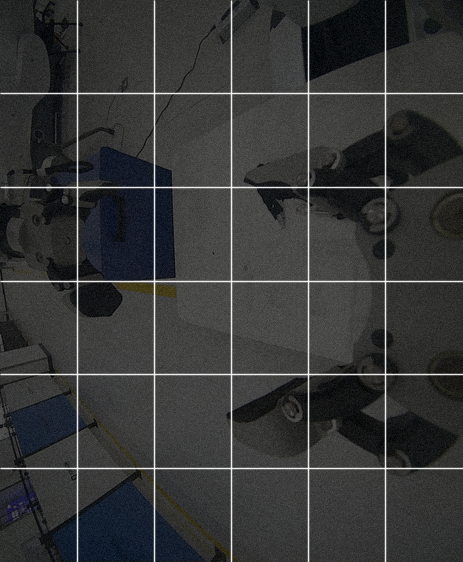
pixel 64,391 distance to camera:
4.80 m
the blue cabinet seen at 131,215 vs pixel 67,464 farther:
pixel 67,464
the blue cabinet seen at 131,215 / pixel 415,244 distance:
0.78 m
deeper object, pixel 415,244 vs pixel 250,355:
pixel 250,355
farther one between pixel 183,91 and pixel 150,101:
pixel 150,101
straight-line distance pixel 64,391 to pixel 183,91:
6.31 m
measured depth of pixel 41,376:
4.87 m
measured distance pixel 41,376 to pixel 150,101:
6.33 m
